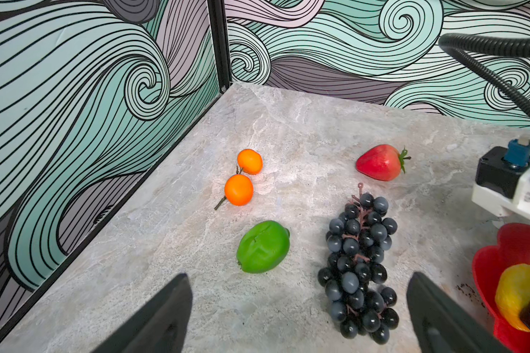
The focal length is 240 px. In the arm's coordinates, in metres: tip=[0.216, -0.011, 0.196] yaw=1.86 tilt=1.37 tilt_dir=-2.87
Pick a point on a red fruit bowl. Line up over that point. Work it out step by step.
Red fruit bowl: pixel (526, 244)
Going straight down, the gripper lands: below the picture
Offset right in the picture ≈ 0.296 m
Offset up in the picture ≈ 0.116 m
Picture right, in the arm's axes = (cos(yaw), sin(yaw)) = (cos(1.86), sin(1.86)) = (-0.285, 0.958)
Picture up, in the arm's axes = (-sin(yaw), cos(yaw)) = (-0.958, -0.285)
Move = offset right × picture right + offset up × picture up = 0.296 × (-0.285, 0.958) + 0.116 × (-0.958, -0.285) = (-0.195, 0.251) m
Target = tip + move = (0.216, -0.011) + (-0.195, 0.251) = (0.021, 0.240) m
Distance to move = √((-0.195)² + 0.251²) = 0.318 m
Already lined up (within 0.02 m)? 0.318 ≥ 0.02, so no
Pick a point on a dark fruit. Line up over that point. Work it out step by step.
Dark fruit: pixel (388, 316)
Going straight down, the gripper lands: below the picture
Offset right in the picture ≈ 0.108 m
Offset up in the picture ≈ 0.048 m
Picture right, in the arm's axes = (cos(yaw), sin(yaw)) = (cos(1.86), sin(1.86)) = (-0.285, 0.958)
Picture up, in the arm's axes = (-sin(yaw), cos(yaw)) = (-0.958, -0.285)
Move = offset right × picture right + offset up × picture up = 0.108 × (-0.285, 0.958) + 0.048 × (-0.958, -0.285) = (-0.077, 0.090) m
Target = tip + move = (0.216, -0.011) + (-0.077, 0.090) = (0.139, 0.079) m
Distance to move = √((-0.077)² + 0.090²) = 0.118 m
Already lined up (within 0.02 m)? 0.118 ≥ 0.02, so no
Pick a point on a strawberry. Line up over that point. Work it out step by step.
Strawberry: pixel (381, 163)
Going straight down, the gripper lands: below the picture
Offset right in the picture ≈ 0.149 m
Offset up in the picture ≈ 0.249 m
Picture right, in the arm's axes = (cos(yaw), sin(yaw)) = (cos(1.86), sin(1.86)) = (-0.285, 0.958)
Picture up, in the arm's axes = (-sin(yaw), cos(yaw)) = (-0.958, -0.285)
Move = offset right × picture right + offset up × picture up = 0.149 × (-0.285, 0.958) + 0.249 × (-0.958, -0.285) = (-0.281, 0.072) m
Target = tip + move = (0.216, -0.011) + (-0.281, 0.072) = (-0.065, 0.061) m
Distance to move = √((-0.281)² + 0.072²) = 0.290 m
Already lined up (within 0.02 m)? 0.290 ≥ 0.02, so no
